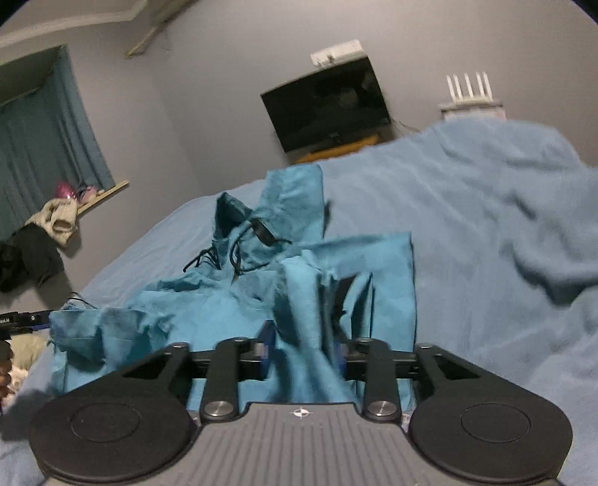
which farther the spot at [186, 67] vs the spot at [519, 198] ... the spot at [186, 67]
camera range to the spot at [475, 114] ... 1.2 meters
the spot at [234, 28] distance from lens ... 1.5 meters
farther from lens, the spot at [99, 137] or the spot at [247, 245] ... the spot at [99, 137]
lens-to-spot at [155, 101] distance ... 2.1 meters
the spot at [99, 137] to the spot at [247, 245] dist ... 2.1 meters
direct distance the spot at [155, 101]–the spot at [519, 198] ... 2.8 meters
